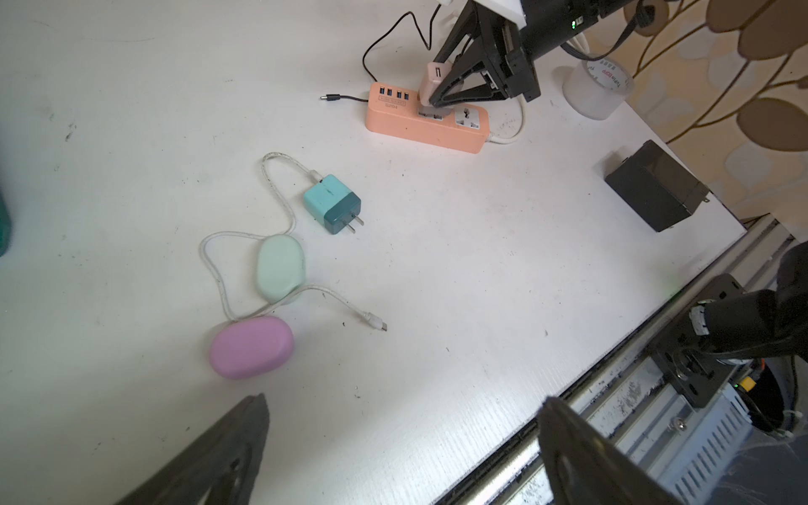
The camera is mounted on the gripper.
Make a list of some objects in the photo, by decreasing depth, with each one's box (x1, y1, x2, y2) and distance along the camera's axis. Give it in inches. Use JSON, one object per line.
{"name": "black power adapter", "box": [605, 140, 709, 232], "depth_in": 14.4}
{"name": "orange power strip", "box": [366, 82, 490, 154], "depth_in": 13.3}
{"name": "teal charger plug", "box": [304, 175, 364, 234], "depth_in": 10.9}
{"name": "mint green oval case", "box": [256, 234, 305, 303], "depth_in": 9.7}
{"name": "purple oval case", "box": [210, 316, 294, 379], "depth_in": 8.5}

